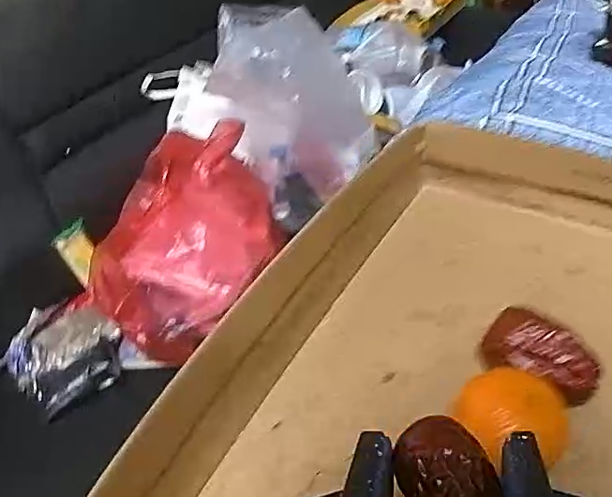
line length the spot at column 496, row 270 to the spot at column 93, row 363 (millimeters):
608
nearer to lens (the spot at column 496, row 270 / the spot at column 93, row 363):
spot at column 496, row 270
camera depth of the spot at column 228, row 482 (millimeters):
179
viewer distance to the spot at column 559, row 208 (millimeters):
267
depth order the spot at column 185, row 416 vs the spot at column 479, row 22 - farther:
spot at column 479, row 22
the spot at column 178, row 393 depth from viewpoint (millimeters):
169
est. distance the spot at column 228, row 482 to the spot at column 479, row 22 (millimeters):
1188
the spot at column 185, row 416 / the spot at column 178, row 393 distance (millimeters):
8
